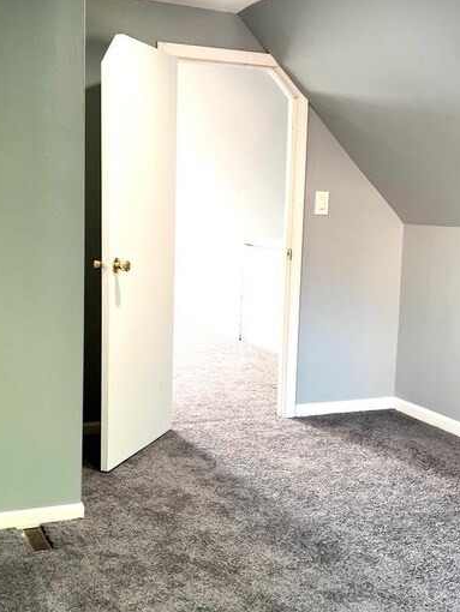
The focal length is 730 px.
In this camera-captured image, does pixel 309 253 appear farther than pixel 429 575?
Yes

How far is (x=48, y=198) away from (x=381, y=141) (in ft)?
5.94

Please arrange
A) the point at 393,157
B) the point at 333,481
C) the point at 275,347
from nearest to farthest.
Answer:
the point at 333,481, the point at 393,157, the point at 275,347

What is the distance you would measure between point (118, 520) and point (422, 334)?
2101 millimetres

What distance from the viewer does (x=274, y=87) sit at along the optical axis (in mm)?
5035

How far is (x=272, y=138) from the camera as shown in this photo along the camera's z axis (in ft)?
17.5

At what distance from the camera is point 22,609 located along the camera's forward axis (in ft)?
6.52

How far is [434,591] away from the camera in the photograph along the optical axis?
2.19 metres

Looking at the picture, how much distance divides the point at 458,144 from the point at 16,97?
6.17 ft

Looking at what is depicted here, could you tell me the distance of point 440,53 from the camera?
2.80 meters

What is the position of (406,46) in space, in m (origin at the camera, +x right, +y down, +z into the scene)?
(0.69, -1.01, 2.90)

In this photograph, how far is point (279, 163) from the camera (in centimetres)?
530

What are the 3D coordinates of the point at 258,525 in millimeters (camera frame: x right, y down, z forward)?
(102, 779, 2598)

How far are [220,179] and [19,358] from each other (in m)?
3.85

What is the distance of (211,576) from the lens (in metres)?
2.21

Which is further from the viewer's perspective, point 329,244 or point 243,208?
point 243,208

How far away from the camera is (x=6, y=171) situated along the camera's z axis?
2.43 metres

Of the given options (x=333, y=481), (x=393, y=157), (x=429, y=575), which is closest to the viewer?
(x=429, y=575)

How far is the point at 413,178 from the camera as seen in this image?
367cm

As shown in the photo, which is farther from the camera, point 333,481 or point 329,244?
point 329,244

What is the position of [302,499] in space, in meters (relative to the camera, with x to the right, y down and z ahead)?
(0.28, 0.75, 2.84)

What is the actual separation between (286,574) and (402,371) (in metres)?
2.13

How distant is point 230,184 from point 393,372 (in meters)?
2.45
